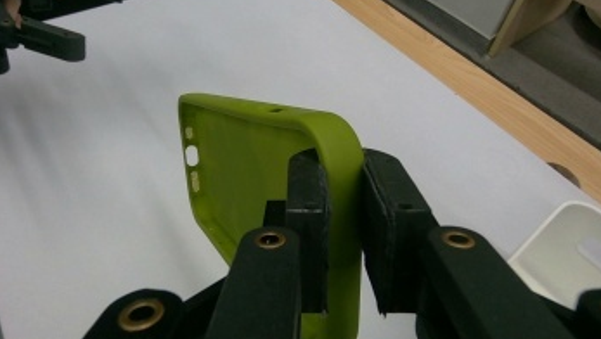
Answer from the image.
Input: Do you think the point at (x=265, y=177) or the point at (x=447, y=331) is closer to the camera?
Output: The point at (x=447, y=331).
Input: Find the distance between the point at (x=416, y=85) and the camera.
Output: Approx. 46.5cm.
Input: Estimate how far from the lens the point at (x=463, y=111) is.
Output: Approx. 44.2cm.
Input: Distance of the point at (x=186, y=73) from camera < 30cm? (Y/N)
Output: N.
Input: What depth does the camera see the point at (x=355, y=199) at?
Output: Approx. 9.4cm.
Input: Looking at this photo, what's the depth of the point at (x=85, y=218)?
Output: Approx. 33.9cm.
